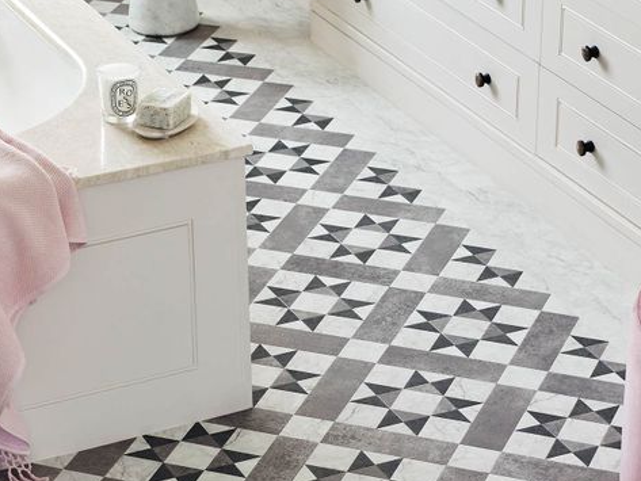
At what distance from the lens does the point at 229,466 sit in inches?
123

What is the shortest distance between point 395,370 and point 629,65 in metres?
0.81

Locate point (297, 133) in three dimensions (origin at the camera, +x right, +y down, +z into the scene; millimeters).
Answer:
(-61, -282, 4347)

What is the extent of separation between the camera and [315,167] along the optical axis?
418cm

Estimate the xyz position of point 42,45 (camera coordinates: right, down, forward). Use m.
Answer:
(-0.60, -0.42, 3.58)

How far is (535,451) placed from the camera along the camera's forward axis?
10.3 feet

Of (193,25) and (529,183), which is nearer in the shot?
(529,183)

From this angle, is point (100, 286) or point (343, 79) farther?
point (343, 79)

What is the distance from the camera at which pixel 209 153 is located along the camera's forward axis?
3020 mm

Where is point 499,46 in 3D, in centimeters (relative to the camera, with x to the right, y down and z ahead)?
(43, -46, 396)

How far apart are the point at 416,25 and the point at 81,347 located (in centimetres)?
160

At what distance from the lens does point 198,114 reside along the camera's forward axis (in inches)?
125

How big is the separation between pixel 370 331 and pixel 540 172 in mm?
676

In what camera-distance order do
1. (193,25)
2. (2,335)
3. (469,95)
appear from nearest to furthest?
(2,335)
(469,95)
(193,25)

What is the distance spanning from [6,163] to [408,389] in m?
0.95

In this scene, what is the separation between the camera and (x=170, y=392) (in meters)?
3.21

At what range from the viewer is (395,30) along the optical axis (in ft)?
14.4

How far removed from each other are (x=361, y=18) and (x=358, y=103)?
9.8 inches

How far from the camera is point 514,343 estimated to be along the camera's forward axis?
11.4ft

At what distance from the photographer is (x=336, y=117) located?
4.43m

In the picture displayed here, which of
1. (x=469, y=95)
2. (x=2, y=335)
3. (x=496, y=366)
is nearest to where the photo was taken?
(x=2, y=335)

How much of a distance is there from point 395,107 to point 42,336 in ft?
5.60

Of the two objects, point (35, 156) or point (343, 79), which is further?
point (343, 79)
